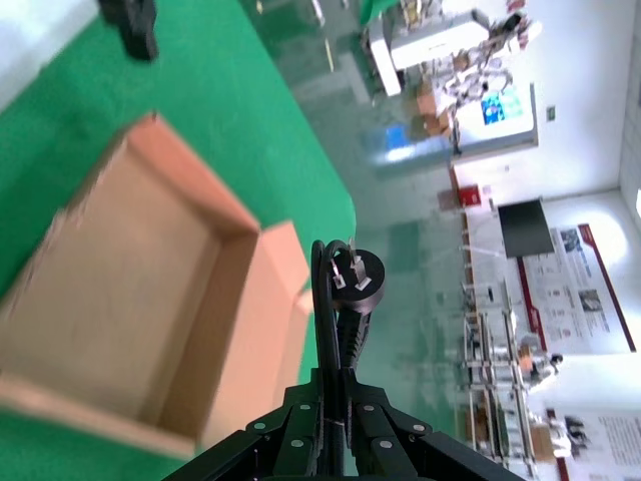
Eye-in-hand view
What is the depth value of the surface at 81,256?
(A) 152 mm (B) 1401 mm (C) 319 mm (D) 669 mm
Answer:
(C)
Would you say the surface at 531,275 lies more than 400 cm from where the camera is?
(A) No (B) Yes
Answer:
(B)
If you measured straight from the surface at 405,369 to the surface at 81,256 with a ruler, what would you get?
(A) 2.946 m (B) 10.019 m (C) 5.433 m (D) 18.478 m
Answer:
(A)
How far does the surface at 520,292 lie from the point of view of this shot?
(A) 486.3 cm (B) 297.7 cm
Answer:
(A)
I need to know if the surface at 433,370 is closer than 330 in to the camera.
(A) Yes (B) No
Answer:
(A)
